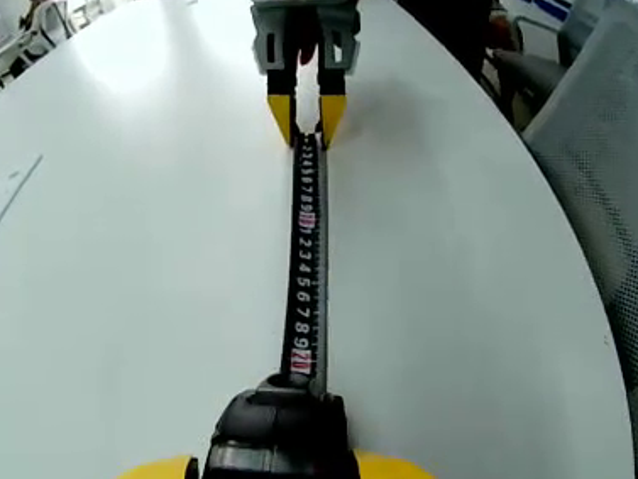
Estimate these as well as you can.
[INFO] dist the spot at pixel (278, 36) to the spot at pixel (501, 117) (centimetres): 25.5
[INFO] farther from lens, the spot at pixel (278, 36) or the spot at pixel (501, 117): spot at pixel (501, 117)
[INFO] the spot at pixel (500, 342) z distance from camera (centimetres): 18.8
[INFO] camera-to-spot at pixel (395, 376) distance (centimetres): 17.9
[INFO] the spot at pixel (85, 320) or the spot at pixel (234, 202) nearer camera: spot at pixel (85, 320)
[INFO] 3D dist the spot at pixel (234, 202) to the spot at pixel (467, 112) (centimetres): 27.0
